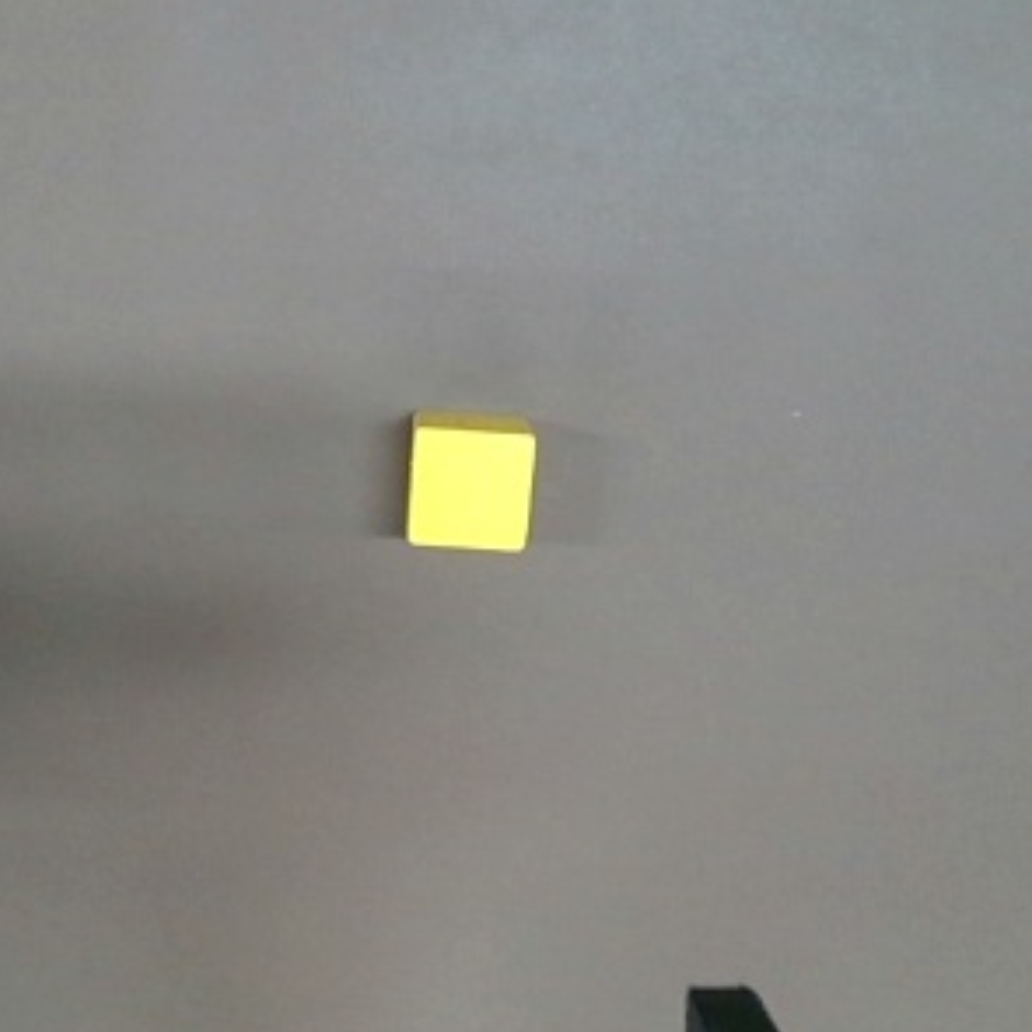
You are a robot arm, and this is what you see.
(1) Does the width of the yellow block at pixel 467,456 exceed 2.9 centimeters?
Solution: yes
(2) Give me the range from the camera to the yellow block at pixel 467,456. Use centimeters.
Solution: 55.2
